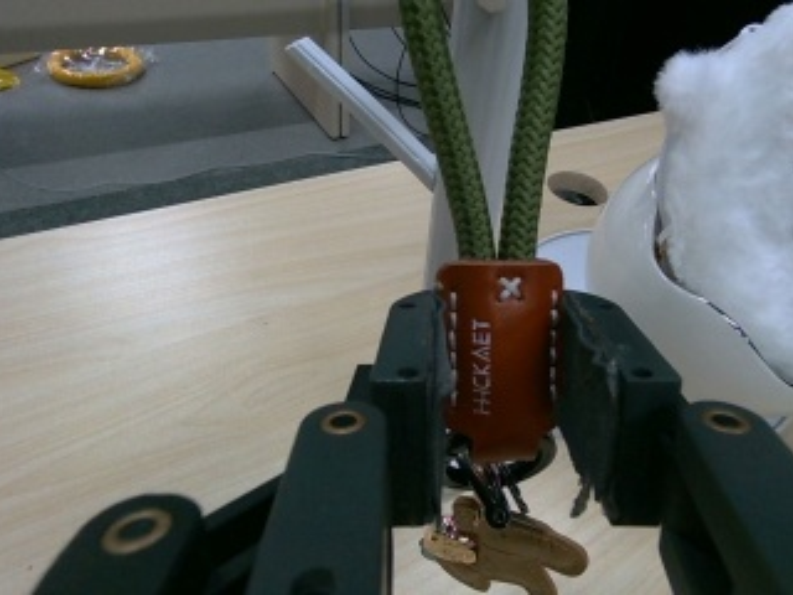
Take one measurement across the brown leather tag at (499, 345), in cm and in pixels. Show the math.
True size ~ 3.5 cm
Edge pixels: (499, 261), (499, 459)
Size in pixels = 459 - 261 = 198 px
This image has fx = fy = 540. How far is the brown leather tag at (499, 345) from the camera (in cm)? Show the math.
Depth = focal length * true size / size in pixels = 540 * 3.5 / 198 = 9.5 cm
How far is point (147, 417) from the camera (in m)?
0.234
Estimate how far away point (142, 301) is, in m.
0.283
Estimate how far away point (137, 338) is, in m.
0.265
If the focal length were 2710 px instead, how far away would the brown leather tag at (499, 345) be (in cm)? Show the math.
Depth = focal length * true size / size in pixels = 2710 * 3.5 / 198 = 47.9 cm
